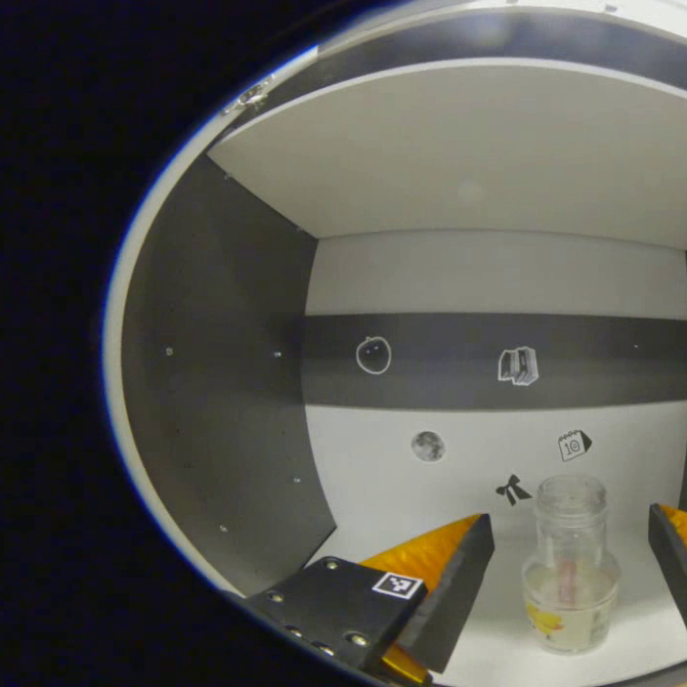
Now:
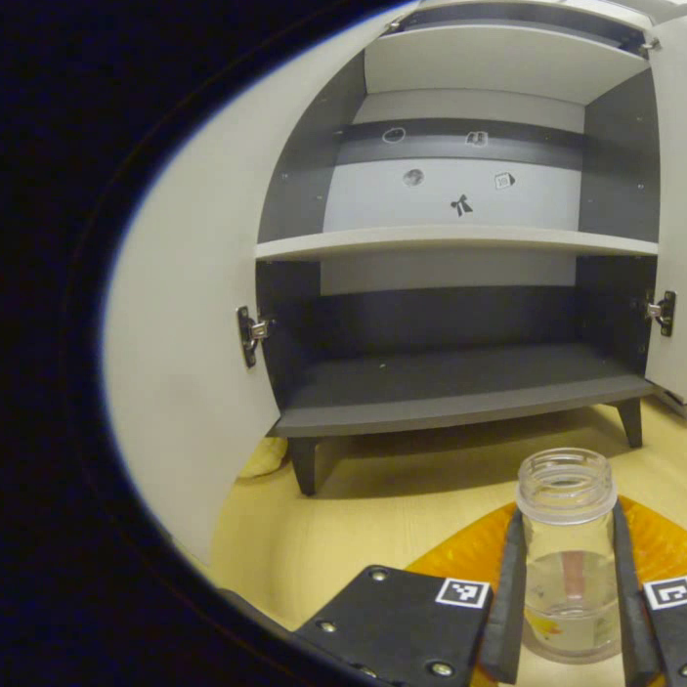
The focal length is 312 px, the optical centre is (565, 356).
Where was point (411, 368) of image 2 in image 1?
hidden
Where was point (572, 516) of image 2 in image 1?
moved
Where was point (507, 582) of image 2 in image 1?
on the gripper
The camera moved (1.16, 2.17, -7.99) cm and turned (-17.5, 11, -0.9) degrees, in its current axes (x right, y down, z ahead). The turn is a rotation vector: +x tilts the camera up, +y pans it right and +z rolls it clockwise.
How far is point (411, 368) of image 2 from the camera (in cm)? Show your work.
In image 1: hidden, so can't triangulate
Depth ≈ 40.7 cm
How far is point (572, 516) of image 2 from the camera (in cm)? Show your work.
In image 1: it moved, so can't triangulate
Depth ≈ 10.2 cm
